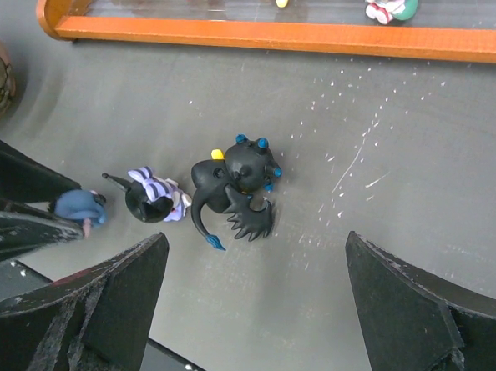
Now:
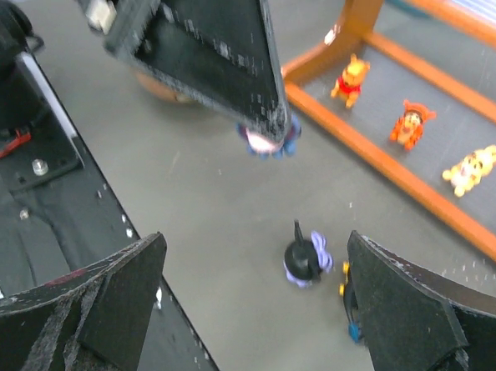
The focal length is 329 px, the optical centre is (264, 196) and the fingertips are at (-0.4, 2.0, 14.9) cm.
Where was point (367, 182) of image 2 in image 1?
[197, 64]
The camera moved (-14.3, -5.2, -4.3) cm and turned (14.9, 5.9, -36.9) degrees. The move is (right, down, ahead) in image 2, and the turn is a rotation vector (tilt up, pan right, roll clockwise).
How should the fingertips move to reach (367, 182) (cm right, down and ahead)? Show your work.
Match in image 1: (197, 64)
Lens distortion: small
Corrected for the turn = (197, 64) rotated by (-14.9, -5.9, 36.9) degrees = (232, 127)
Parallax in x = 232 - 367 = -135 px
Pixels from centre = 232 - 264 = -32 px
Depth = (focal length · move right - pixels from centre · move ahead) / parallax = (329 · (-14.3) - (-32) · (-4.3)) / (-135) = (-4704.7 - 137.6) / (-135) = -4842.3 / (-135) = 35.9 cm
Right of the camera = (x - centre x) · depth / focal length = (367 - 264) · 35.9 / 329 = 11.2 cm
Down from the camera = (y - centre y) · depth / focal length = (182 - 196) · 35.9 / 329 = -1.5 cm
From the fingertips = (right, down, depth) - fingertips = (11.2, -1.5, 35.9) - (-0.4, 2.0, 14.9) = (11.6, -3.5, 21.0) cm
If I closed now, would that point be between the fingertips? no
